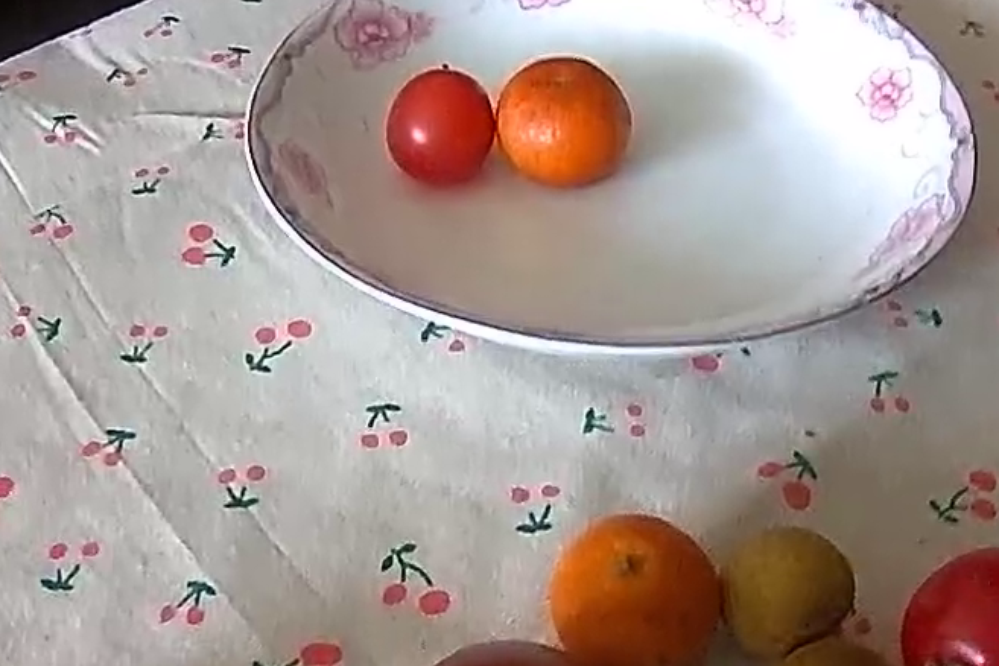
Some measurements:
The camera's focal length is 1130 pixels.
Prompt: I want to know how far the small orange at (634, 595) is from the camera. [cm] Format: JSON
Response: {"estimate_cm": 19.4}

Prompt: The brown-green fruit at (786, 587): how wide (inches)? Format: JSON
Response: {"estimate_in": 1.0}

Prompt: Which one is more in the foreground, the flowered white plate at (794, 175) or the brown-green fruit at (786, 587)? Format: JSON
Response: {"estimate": "brown-green fruit"}

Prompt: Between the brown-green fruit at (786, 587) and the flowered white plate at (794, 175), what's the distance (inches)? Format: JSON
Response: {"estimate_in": 5.5}

